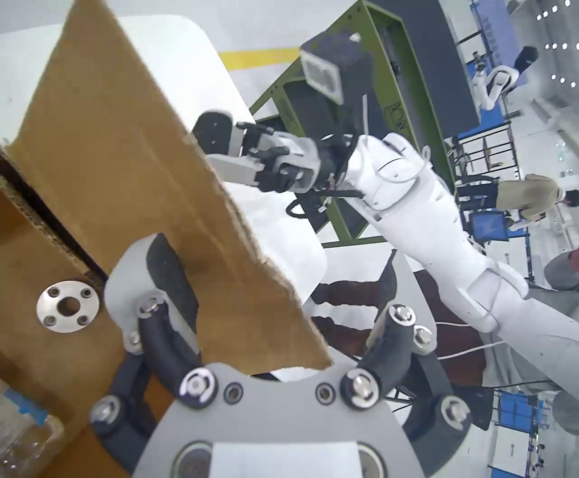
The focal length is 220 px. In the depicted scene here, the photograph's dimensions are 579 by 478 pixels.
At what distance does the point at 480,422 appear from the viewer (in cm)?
80.1

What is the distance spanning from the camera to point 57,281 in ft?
0.74

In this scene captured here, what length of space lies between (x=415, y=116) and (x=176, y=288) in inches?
39.03

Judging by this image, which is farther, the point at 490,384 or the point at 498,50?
the point at 498,50

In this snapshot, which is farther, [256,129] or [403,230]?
[403,230]

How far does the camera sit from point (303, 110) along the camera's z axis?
2.679 feet

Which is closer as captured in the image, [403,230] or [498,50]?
[403,230]

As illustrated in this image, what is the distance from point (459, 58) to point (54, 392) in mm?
1438

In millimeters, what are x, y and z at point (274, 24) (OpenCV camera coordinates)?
(-55, -1468, 1385)

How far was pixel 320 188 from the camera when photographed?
0.863ft

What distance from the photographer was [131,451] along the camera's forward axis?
56 millimetres

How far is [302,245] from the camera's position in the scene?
1.559ft

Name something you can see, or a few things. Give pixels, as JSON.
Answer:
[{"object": "clear bottle", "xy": [22, 433]}]

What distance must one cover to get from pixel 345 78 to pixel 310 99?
32.84 inches

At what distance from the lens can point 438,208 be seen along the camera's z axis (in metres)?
0.30

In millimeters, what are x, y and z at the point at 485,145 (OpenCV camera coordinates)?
(2934, -1371, 2913)

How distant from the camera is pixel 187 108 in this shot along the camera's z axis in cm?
35.9

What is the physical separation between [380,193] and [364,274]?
1554mm
